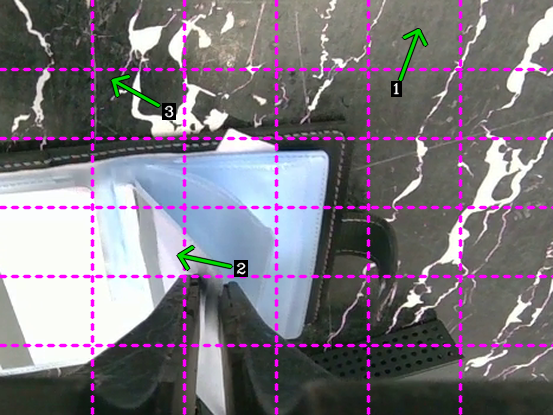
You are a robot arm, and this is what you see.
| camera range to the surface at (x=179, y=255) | 0.155 metres |
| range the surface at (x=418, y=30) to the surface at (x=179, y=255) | 0.101 metres |
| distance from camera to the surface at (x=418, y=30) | 0.166 metres |
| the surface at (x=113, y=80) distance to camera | 0.149 metres |
